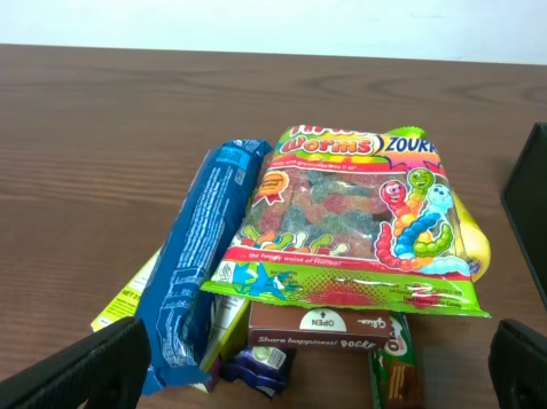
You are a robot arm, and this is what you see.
Operator: Compared with the brown snack box at x=284, y=327, which side is the blue snack packet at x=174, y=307 on in the image, left or right?
Robot: left
Operator: Picture the gripper moving 5 centimetres forward the way it points: would its fingertips end up short of the blue snack packet?
Robot: Yes.
